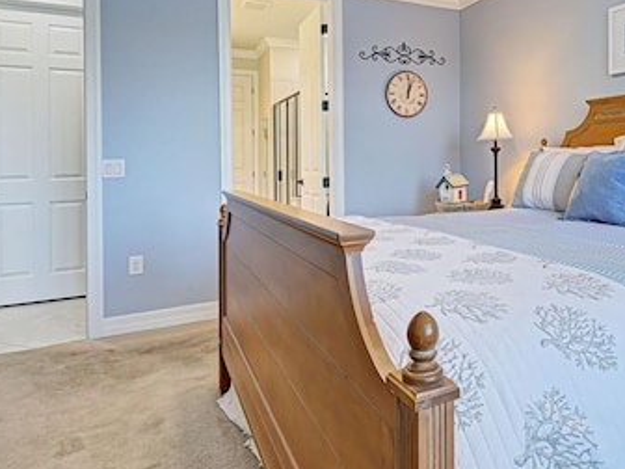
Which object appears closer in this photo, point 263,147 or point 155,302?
point 155,302

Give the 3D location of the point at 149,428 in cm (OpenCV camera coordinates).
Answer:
(-63, 79, 241)

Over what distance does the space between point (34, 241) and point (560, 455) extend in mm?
4832

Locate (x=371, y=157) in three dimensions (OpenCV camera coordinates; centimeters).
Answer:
(50, -64, 432)

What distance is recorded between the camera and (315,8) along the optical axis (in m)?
4.47

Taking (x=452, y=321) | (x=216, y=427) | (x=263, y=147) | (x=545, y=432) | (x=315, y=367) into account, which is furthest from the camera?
(x=263, y=147)

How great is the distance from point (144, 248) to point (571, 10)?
3245mm

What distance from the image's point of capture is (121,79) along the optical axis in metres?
3.74

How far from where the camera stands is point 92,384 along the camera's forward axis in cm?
296

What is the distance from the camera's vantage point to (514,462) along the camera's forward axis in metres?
0.73

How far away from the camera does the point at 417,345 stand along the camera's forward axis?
677mm

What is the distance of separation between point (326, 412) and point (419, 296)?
0.29 meters

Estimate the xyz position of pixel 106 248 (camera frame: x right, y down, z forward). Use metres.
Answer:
(-1.27, 0.08, 3.80)

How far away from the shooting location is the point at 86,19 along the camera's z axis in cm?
365

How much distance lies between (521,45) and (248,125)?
4.27 m

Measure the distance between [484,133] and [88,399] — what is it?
2.91 metres

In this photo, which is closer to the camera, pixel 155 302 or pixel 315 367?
pixel 315 367

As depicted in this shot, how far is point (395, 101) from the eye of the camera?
432 cm

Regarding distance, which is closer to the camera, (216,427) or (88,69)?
(216,427)

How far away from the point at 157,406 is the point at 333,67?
2.72 metres

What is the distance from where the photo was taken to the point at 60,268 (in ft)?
16.3

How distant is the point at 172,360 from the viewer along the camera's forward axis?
3226 millimetres

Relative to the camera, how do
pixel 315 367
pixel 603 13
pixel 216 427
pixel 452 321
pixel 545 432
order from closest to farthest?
1. pixel 545 432
2. pixel 452 321
3. pixel 315 367
4. pixel 216 427
5. pixel 603 13
